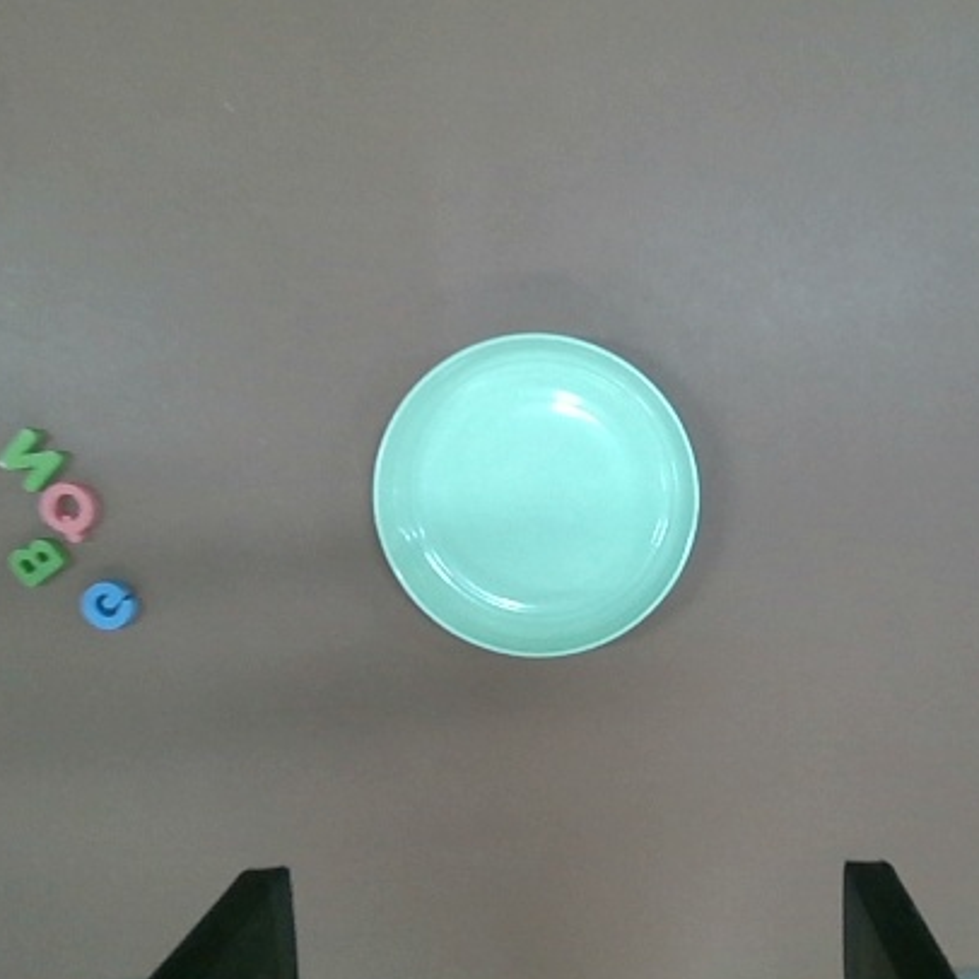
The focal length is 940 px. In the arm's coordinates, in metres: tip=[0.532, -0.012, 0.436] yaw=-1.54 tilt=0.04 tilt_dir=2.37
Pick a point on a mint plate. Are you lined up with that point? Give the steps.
Mint plate: pixel (538, 497)
Going straight down, the gripper lands at: (627, 536)
Gap right in the image: about -0.055 m
Gap up in the image: about 0.026 m
Image right, in the arm's axes = (cos(yaw), sin(yaw)) = (cos(-1.54), sin(-1.54)) = (0.031, -1.000)
Image up, in the arm's axes = (-sin(yaw), cos(yaw)) = (1.000, 0.031)
Move = gap right * image right + gap up * image up = -0.055 * (0.031, -1.000) + 0.026 * (1.000, 0.031) = (0.024, 0.056) m
New position = tip + move = (0.532, -0.012) + (0.024, 0.056) = (0.556, 0.044) m
Length of the move = sqrt(0.024^2 + 0.056^2) = 0.061 m
Lined up (within 0.02 m)? 0.061 >= 0.02, so no
